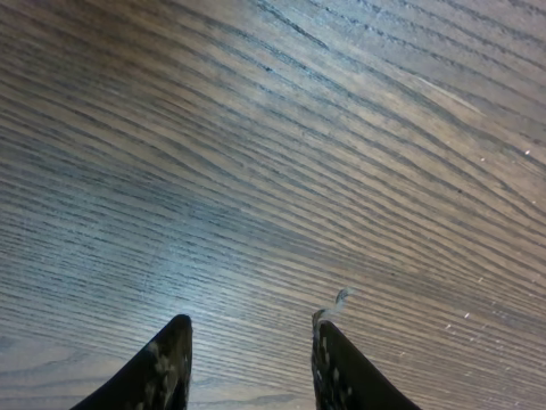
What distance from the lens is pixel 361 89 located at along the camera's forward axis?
0.431ft

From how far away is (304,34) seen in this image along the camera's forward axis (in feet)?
0.395

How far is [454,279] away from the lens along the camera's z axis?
180 mm

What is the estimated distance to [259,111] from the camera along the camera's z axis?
0.129 m

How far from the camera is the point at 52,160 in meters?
0.124

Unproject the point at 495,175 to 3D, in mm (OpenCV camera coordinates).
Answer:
(93, -12, 157)

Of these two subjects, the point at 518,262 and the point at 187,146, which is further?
the point at 518,262

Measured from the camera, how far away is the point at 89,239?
0.140m

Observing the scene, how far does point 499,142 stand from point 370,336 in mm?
107

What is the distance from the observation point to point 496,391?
22.7 centimetres

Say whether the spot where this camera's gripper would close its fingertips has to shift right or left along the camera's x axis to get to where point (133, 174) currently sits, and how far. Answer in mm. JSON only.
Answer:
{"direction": "left", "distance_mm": 45}

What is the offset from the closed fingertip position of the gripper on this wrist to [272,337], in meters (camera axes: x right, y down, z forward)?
(0.004, 0.030, 0.083)

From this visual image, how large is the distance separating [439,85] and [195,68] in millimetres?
87

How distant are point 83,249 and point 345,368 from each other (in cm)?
11.5

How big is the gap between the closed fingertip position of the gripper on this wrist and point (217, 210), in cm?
6.0

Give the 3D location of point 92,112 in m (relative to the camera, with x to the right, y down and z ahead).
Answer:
(-0.060, -0.031, 0.120)

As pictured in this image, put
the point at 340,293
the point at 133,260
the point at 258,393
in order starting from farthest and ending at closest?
the point at 258,393
the point at 340,293
the point at 133,260

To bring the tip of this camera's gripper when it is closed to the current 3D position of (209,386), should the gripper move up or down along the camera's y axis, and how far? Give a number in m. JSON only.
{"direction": "down", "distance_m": 0.058}

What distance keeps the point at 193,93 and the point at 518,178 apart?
0.138 metres

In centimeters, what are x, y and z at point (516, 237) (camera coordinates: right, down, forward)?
(11.3, 1.5, 17.4)

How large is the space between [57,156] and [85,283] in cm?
5.4

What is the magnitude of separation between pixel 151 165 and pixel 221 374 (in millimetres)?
113

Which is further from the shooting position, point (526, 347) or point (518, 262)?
point (526, 347)

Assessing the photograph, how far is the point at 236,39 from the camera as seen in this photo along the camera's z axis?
0.117m

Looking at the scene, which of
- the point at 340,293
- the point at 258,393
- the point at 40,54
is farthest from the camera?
the point at 258,393

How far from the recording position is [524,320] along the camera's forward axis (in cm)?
20.2

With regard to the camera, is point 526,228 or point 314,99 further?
point 526,228
